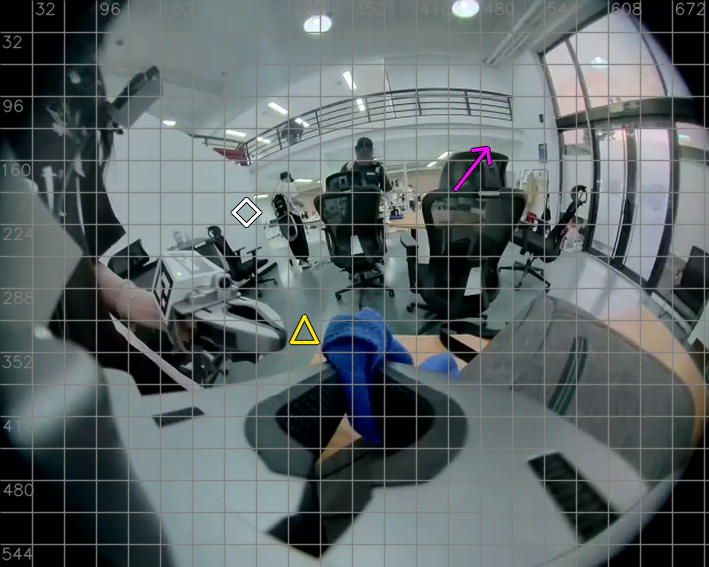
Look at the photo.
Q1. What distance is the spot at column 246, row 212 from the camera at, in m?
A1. about 2.71 m

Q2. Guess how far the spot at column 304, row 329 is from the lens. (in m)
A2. about 1.53 m

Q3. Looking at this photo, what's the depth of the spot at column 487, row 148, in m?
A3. about 2.96 m

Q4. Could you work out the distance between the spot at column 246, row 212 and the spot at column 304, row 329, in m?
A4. about 2.63 m

